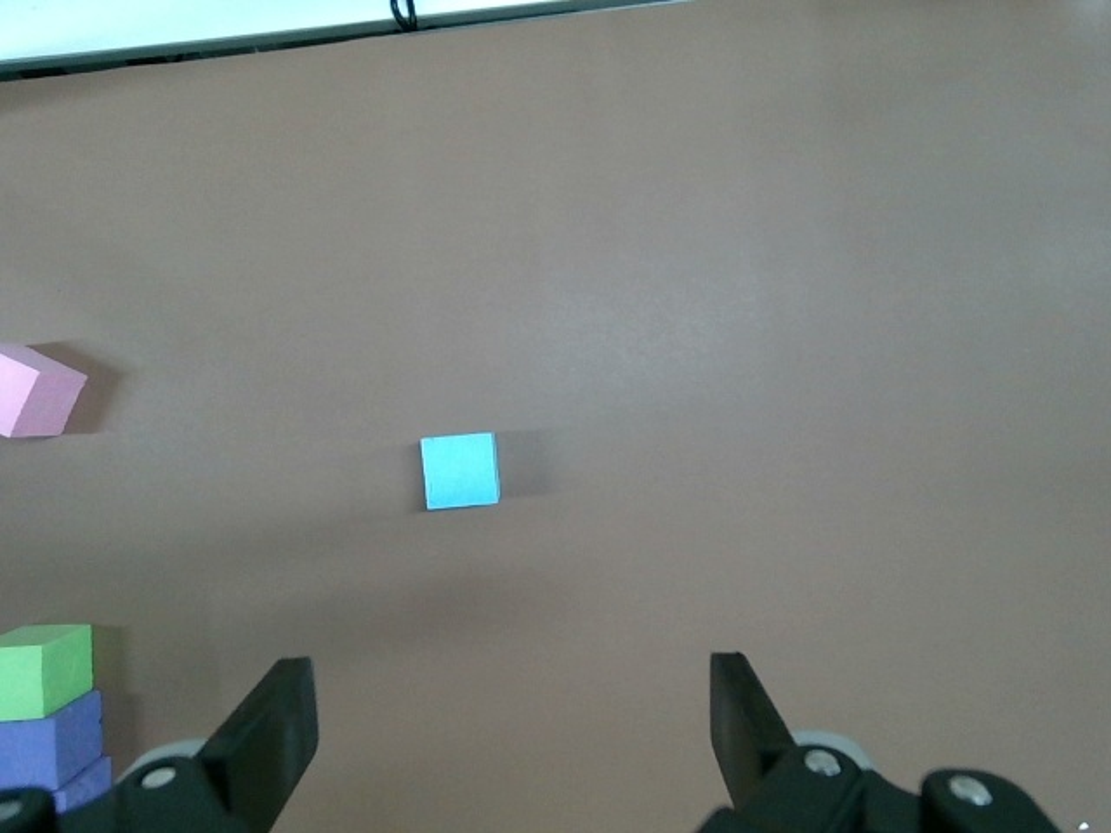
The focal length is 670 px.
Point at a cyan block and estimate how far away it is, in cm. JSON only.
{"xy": [460, 464], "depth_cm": 55.3}
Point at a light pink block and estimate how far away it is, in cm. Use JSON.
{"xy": [40, 389], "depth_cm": 55.1}
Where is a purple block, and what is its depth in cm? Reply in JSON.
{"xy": [44, 750], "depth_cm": 53.8}
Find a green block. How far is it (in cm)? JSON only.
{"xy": [44, 658], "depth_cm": 54.1}
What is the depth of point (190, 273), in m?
0.604
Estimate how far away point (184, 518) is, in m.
0.605
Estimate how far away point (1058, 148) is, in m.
0.625
